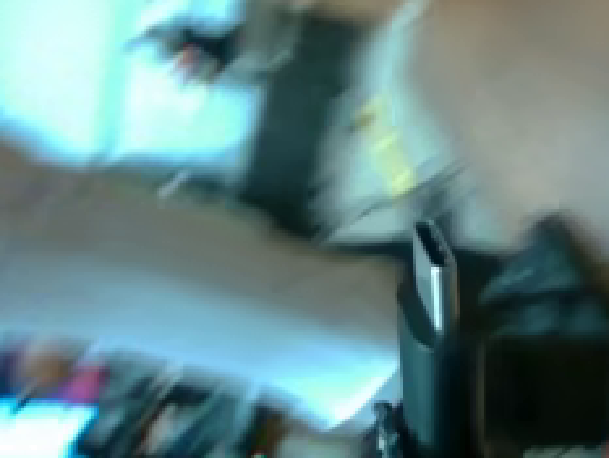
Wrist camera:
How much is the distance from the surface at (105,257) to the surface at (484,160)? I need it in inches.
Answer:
16.1 inches
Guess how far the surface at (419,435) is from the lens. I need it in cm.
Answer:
8.5 centimeters
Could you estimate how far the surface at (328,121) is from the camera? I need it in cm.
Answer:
325.9 centimeters
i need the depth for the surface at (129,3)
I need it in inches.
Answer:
116.8 inches
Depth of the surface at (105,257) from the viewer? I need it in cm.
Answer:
32.0 centimeters
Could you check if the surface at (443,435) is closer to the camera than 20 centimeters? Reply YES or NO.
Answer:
YES
